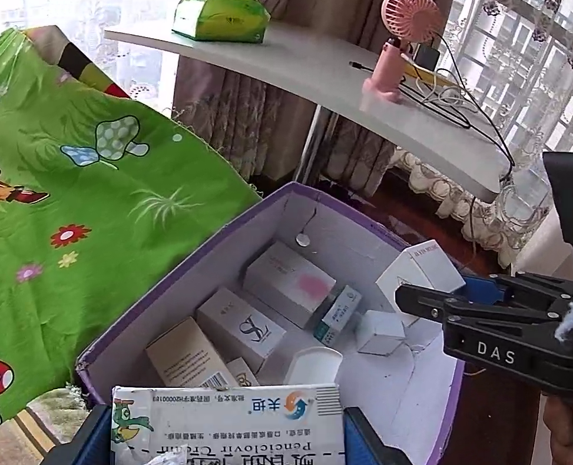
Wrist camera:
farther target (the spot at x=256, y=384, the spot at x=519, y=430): the spot at x=519, y=430
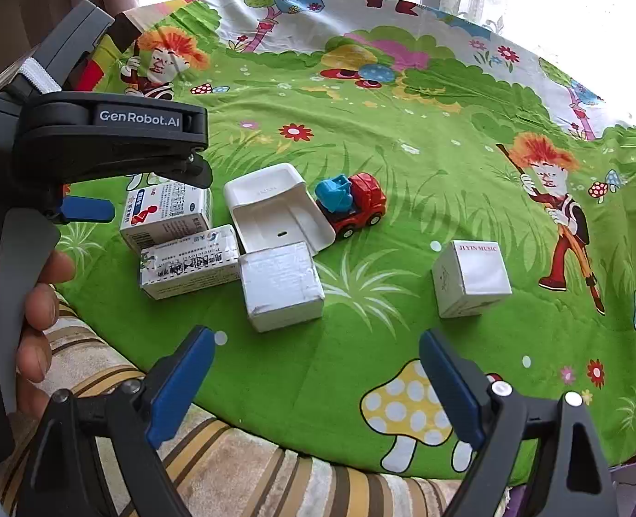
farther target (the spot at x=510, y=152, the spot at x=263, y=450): the spot at x=510, y=152
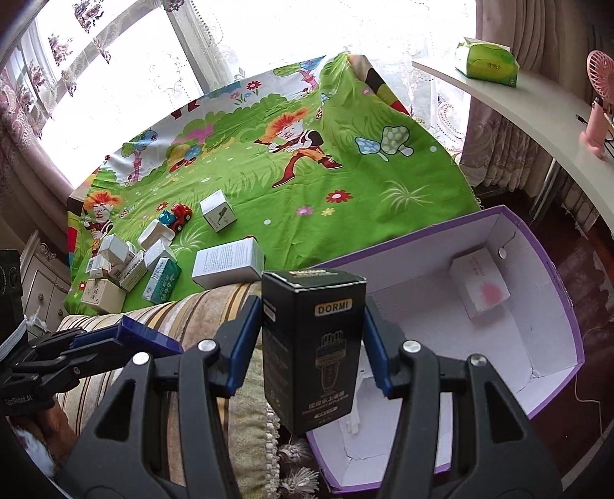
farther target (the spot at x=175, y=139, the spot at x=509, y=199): the spot at x=509, y=199
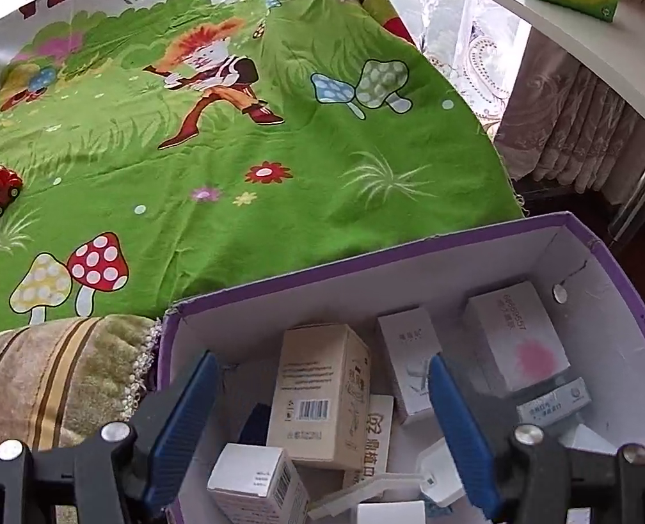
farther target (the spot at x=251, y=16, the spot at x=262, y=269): the spot at x=251, y=16
